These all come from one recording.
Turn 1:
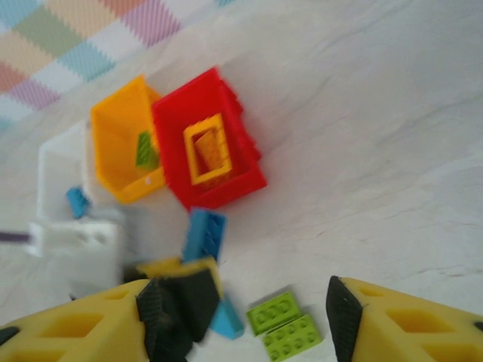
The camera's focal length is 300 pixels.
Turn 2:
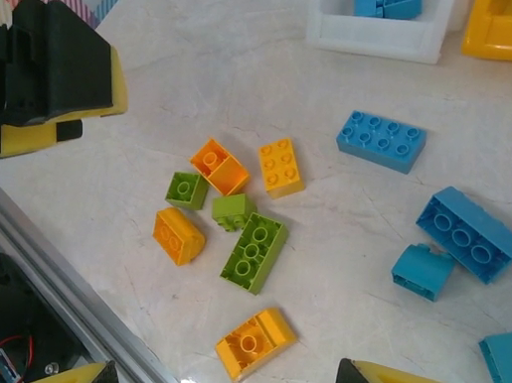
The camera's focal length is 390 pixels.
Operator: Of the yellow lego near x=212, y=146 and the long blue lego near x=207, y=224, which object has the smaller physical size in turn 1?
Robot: The long blue lego.
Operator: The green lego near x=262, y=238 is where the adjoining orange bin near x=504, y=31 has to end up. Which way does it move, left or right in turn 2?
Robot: Left.
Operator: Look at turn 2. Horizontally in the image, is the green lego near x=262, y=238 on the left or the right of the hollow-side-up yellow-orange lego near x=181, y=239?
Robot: Right.
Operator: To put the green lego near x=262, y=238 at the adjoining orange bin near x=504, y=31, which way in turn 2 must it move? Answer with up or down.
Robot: Up.
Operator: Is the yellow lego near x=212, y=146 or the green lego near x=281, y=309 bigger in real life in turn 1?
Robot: The yellow lego.
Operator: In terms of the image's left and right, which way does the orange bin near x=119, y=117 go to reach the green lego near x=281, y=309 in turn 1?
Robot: Right.
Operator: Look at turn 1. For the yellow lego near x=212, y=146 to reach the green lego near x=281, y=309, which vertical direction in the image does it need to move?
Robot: Down.
